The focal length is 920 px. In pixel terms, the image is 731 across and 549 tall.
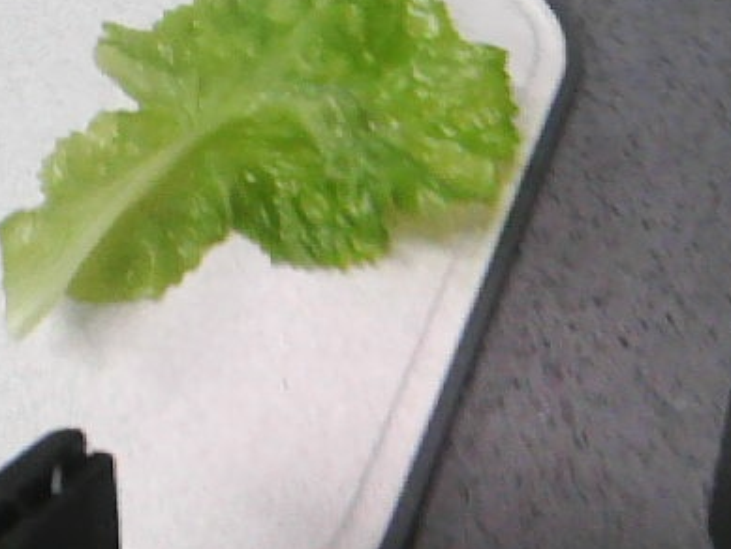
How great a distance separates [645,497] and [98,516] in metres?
0.183

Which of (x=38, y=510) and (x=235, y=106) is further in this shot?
(x=235, y=106)

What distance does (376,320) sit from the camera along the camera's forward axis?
0.269 meters

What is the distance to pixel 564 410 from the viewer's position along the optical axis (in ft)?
0.875

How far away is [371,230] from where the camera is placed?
0.272 m

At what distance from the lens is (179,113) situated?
10.91 inches

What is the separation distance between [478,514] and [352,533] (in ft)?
0.117

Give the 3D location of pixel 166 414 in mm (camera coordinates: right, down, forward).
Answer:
(-53, 37, 251)

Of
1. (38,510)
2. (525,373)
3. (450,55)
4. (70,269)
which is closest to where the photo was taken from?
(38,510)

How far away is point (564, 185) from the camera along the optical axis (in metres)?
0.305

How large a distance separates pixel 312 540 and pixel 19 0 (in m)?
0.206

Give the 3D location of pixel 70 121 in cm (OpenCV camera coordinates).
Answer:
(-9.3, -4.9, 29.5)

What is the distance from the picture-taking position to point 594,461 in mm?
260

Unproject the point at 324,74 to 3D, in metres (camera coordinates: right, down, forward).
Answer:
(-0.013, -0.062, 0.286)

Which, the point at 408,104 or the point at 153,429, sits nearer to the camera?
the point at 153,429

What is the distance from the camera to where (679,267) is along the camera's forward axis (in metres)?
0.293

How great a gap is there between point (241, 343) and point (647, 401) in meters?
0.119

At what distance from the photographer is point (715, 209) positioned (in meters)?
0.305

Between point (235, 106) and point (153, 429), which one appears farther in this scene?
point (235, 106)

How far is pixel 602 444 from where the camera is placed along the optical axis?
263 mm

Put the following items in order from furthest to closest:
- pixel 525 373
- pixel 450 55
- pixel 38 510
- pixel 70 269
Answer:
1. pixel 450 55
2. pixel 525 373
3. pixel 70 269
4. pixel 38 510

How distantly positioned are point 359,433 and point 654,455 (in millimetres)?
84
